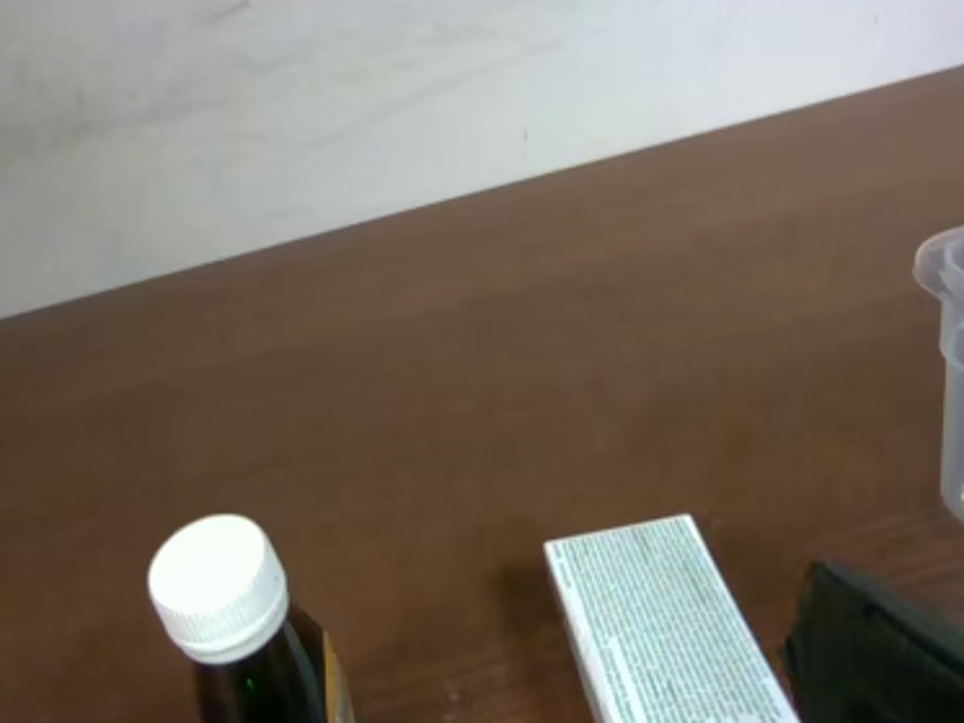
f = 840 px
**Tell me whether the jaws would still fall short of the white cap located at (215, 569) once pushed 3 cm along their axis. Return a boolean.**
True

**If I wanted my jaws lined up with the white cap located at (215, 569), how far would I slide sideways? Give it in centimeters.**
Left by 3.6 cm.

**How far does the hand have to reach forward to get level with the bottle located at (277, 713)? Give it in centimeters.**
5.7 cm.

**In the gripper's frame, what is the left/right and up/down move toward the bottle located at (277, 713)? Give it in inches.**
Left by 1.0 in, down by 3.5 in.

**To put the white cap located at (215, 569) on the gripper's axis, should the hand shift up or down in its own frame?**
Down.

